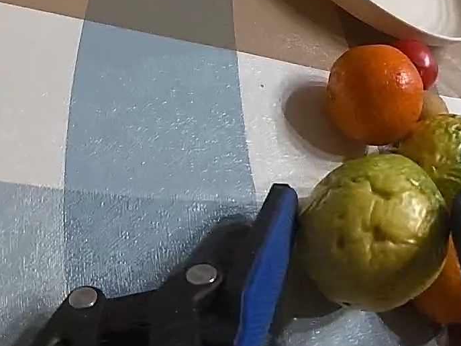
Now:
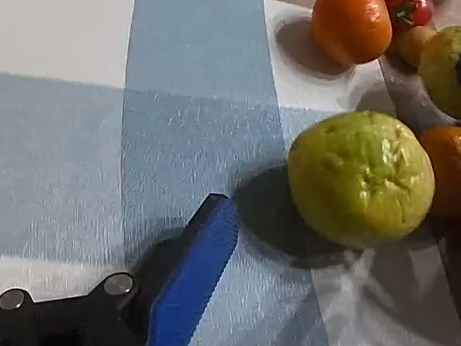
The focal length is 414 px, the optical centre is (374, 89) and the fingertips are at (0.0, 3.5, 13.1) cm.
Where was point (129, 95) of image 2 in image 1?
[70, 198]
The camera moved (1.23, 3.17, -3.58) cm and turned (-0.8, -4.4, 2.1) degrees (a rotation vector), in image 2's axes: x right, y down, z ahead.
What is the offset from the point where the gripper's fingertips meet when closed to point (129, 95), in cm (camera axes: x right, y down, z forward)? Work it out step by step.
In image 1: (70, 198)
Lens distortion: too large to triangulate
Depth by eye ≈ 13.7 cm
Right of the camera ≈ -9.3 cm
Down from the camera ≈ 0.3 cm
From the fingertips = (right, down, depth) − fingertips = (-9.3, 0.3, 13.7) − (0.0, 3.5, 13.1) = (-9.3, -3.2, 0.6) cm
Is that point where the fingertips would close? no
